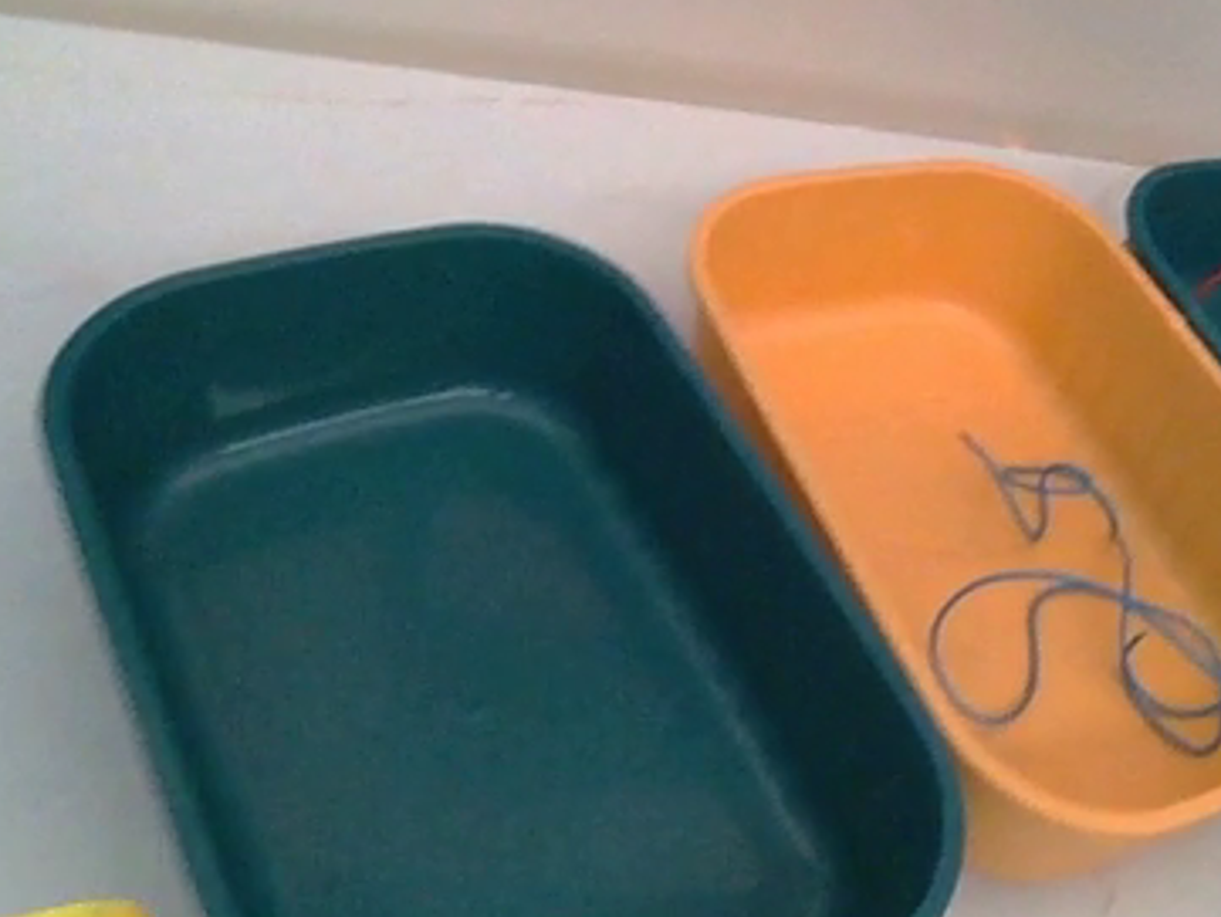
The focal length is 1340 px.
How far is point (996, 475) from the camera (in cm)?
47.1
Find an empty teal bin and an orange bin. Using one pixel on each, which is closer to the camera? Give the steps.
Empty teal bin: at (170, 323), depth: about 35.0 cm
Orange bin: at (847, 340), depth: about 49.3 cm
Compare the depths: 35.0 < 49.3
Closer: empty teal bin
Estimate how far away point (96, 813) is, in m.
0.32
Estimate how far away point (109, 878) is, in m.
0.31
